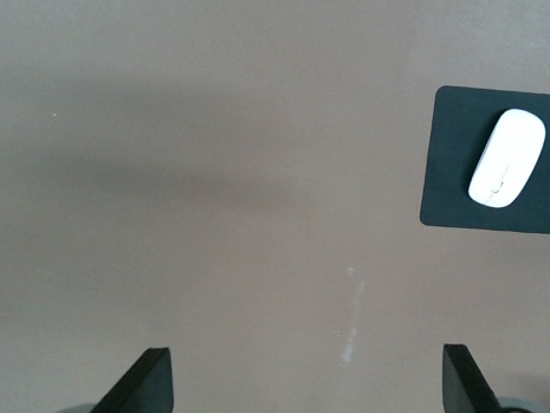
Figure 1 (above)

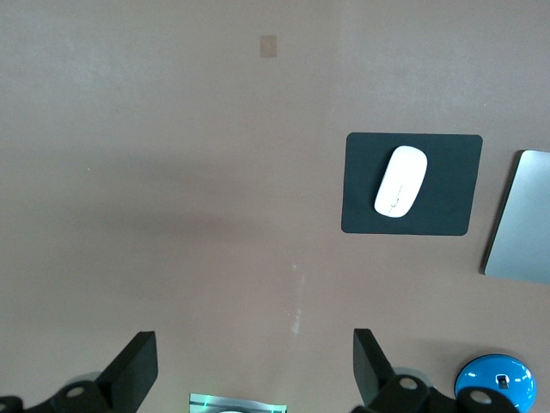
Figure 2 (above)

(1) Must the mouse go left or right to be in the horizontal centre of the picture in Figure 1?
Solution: left
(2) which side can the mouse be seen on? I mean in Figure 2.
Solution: right
